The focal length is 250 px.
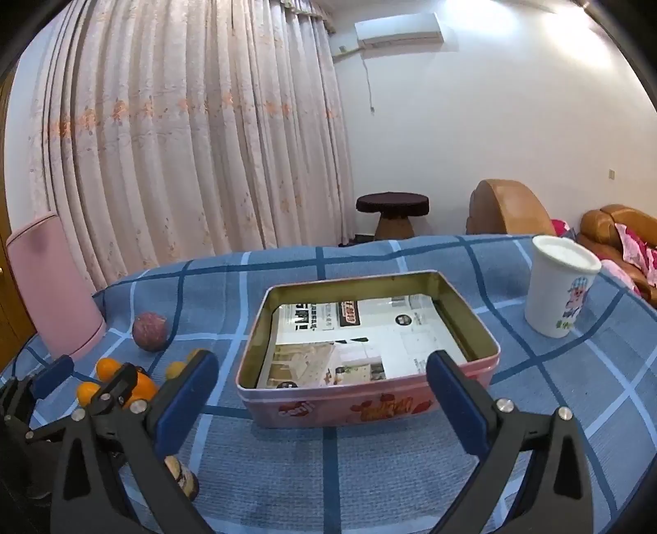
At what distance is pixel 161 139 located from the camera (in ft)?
2.828

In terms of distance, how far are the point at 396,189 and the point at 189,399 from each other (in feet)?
8.425

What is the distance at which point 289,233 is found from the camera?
174.2 cm

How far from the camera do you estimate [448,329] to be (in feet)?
0.805

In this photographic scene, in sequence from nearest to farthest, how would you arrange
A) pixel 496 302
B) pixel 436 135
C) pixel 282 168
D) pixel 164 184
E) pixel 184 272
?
pixel 496 302
pixel 184 272
pixel 164 184
pixel 282 168
pixel 436 135

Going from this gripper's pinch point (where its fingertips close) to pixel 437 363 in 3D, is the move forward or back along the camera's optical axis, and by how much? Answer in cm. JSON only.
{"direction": "back", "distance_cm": 3.6}

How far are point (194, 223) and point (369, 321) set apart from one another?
1.117 meters

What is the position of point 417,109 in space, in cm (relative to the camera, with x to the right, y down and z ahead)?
(89.5, -159.2, 181.6)

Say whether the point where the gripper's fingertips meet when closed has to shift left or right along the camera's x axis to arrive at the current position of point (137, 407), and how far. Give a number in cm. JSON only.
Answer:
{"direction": "left", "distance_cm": 6.1}

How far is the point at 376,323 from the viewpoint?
27.5 cm

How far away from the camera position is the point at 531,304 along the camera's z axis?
0.221m

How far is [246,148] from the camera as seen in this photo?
127.7 centimetres

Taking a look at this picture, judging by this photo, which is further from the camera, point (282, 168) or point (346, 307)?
point (282, 168)

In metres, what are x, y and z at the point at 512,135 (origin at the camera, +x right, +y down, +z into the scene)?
(1.729, -1.320, 1.485)

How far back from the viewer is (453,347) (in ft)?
0.719

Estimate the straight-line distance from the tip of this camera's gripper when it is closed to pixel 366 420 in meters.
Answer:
0.084

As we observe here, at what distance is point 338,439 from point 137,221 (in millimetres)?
1076

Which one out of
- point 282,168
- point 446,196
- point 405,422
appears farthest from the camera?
point 446,196

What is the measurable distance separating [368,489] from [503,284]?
0.300 metres

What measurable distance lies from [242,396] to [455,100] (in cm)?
257.8

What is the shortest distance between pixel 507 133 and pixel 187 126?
2468 mm

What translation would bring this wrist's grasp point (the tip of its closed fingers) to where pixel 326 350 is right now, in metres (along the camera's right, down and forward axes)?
(0.004, 0.033, 0.118)

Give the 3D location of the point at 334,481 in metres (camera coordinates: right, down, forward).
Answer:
(0.008, 0.131, 0.127)

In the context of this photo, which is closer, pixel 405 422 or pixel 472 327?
pixel 405 422

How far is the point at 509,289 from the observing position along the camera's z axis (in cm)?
27.4

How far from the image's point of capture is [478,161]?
70.50 inches

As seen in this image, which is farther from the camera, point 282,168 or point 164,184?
point 282,168
